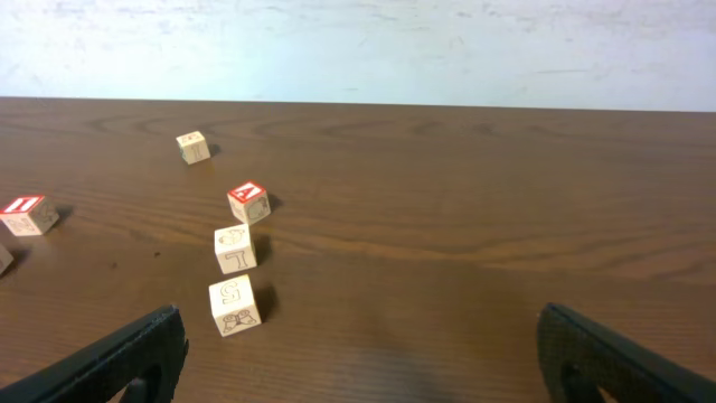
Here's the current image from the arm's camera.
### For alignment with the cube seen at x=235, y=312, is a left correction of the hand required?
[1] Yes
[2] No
[1] Yes

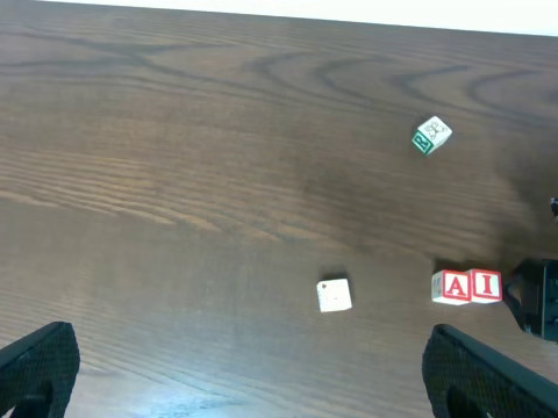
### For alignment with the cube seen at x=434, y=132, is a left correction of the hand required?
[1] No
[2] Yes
[1] No

